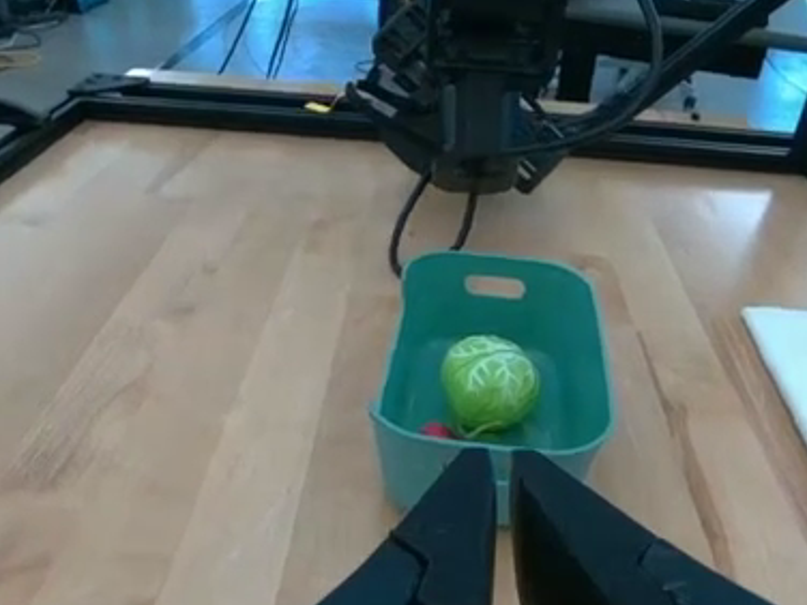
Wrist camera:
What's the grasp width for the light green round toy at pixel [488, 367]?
4.5 centimeters.
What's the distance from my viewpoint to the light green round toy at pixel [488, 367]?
33.2 centimeters.
